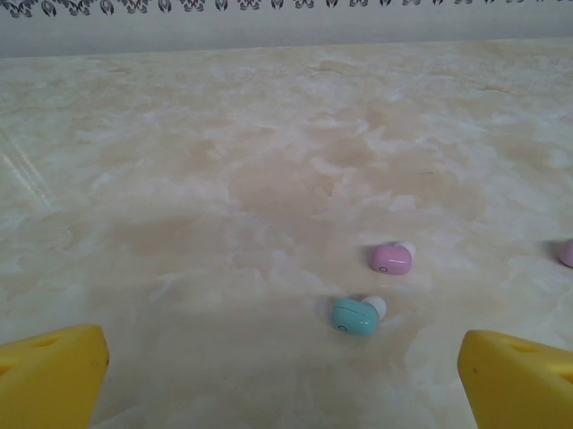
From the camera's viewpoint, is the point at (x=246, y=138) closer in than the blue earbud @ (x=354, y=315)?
no

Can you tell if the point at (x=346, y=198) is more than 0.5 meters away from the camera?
no

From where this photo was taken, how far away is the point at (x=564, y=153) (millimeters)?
263 millimeters

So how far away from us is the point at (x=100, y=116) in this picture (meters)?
0.304 meters

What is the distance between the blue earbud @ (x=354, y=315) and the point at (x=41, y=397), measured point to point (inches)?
4.9 inches

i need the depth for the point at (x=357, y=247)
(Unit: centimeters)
20.5 centimeters

